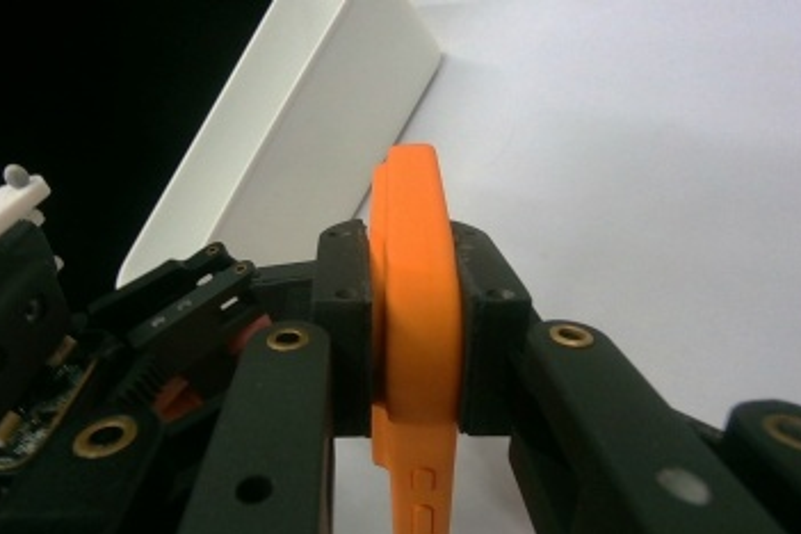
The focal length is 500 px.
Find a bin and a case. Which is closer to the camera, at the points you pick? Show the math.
Bin: at (304, 126), depth ≈ 30.7 cm
Case: at (407, 215), depth ≈ 9.1 cm
Compare the depths: 9.1 < 30.7
Closer to the camera: case
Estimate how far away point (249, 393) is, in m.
0.061
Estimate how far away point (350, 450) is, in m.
0.288
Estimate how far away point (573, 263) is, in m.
0.242
